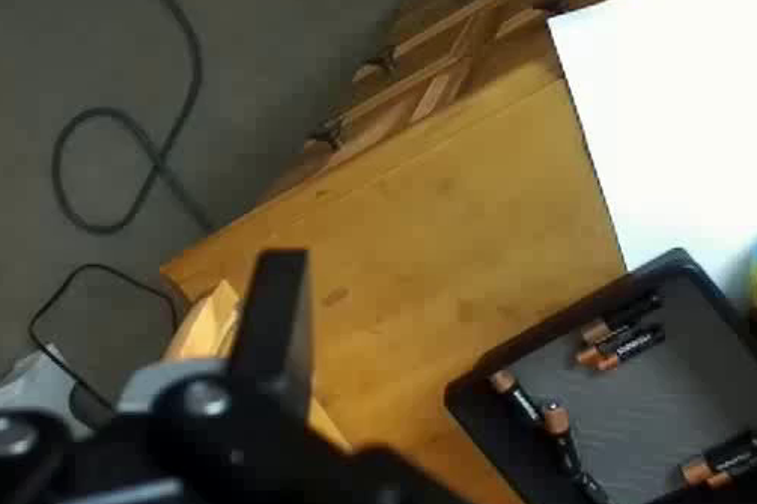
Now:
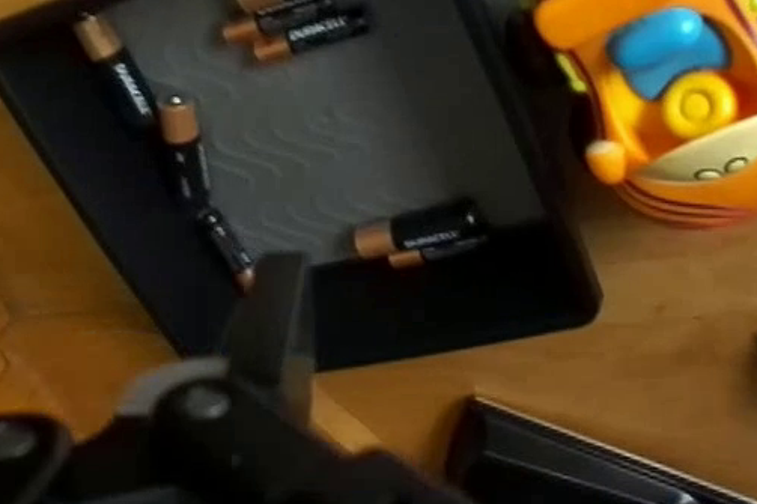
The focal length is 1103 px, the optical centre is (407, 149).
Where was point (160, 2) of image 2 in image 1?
[541, 350]
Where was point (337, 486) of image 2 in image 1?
on the gripper
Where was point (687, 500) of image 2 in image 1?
out of view
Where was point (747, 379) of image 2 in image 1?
out of view
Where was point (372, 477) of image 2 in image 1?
on the gripper
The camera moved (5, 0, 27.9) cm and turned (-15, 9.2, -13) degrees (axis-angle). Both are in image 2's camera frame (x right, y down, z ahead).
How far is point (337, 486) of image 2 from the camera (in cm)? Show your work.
In image 1: it moves with the camera, so can't triangulate
Depth by eye ~ 9.4 cm
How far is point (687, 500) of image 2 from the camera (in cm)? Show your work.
In image 1: out of view, so can't triangulate
Depth by eye ~ 48.0 cm
